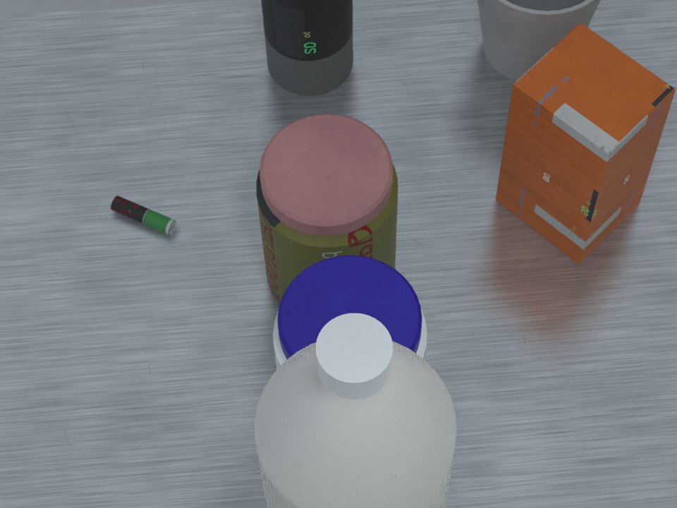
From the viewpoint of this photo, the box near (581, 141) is 836 millimetres away.
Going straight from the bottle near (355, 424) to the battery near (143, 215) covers 398 millimetres.
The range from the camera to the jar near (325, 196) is 820 millimetres.
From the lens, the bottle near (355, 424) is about 586 millimetres away.
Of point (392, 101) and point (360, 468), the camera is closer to point (360, 468).
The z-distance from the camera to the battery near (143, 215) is 950 millimetres.
